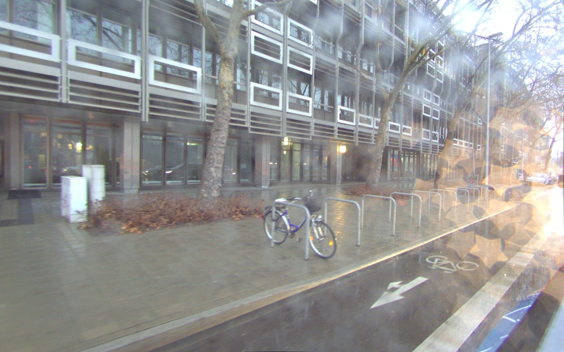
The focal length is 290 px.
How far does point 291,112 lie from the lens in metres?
18.2

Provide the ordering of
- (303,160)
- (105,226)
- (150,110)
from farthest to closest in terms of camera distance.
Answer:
(303,160), (150,110), (105,226)

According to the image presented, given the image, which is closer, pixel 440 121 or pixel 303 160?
pixel 303 160

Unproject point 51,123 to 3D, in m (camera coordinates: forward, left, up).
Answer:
(12.57, 9.78, 2.03)

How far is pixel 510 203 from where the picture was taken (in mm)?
13864

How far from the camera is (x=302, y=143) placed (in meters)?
23.7

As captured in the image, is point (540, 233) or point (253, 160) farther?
point (253, 160)

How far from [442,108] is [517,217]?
69.1 ft

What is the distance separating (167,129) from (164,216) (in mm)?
10359

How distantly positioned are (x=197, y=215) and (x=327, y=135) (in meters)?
13.1

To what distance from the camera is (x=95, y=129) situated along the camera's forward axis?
16.2 meters

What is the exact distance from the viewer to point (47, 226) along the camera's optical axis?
240 inches

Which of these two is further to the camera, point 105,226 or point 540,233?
point 540,233

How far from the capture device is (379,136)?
15.7 meters

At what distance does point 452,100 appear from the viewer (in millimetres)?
30297

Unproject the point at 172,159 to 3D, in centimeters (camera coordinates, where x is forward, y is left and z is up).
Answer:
(2700, 979, 121)

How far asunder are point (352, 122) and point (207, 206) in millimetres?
15814

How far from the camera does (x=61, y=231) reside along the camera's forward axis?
573cm

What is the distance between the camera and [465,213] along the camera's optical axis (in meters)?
10.3

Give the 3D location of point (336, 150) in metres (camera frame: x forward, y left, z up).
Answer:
(22.38, -4.50, 1.66)

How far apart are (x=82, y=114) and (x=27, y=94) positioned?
298 centimetres

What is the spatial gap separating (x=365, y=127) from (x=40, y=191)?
70.2 feet

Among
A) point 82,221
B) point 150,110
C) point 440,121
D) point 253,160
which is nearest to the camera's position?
point 82,221
